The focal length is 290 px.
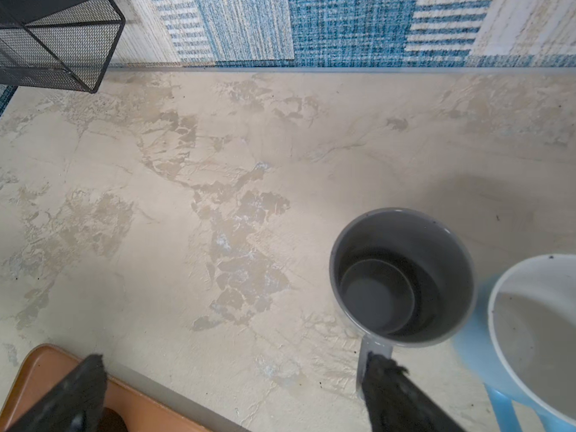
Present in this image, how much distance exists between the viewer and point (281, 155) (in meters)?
0.36

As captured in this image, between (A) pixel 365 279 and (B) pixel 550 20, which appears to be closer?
(A) pixel 365 279

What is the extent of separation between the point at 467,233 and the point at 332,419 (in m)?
0.20

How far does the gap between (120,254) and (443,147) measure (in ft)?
1.31

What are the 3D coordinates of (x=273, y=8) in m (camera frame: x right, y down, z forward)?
(-0.021, -0.249, 0.367)

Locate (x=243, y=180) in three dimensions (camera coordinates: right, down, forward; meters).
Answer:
(-0.058, -0.042, 0.360)

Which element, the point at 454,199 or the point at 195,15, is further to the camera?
the point at 195,15

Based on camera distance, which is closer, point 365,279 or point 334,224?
point 365,279

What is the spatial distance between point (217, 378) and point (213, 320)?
0.05 metres

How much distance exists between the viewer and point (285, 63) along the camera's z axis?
434mm

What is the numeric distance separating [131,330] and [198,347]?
0.293 feet

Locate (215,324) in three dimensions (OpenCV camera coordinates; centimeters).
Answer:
(-7.9, 11.0, 30.5)

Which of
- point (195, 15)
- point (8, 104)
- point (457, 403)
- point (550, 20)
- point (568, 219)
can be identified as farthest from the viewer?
point (8, 104)

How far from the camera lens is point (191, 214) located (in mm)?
354

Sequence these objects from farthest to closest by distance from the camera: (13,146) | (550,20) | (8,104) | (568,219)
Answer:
(8,104)
(13,146)
(550,20)
(568,219)

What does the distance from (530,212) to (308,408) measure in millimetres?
263

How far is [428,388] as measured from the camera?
271mm

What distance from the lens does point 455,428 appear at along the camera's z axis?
73 millimetres

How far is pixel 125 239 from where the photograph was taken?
355mm

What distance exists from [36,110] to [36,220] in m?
0.24

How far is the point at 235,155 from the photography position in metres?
0.38

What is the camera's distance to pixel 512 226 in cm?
30.7

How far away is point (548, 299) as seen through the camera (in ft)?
0.84
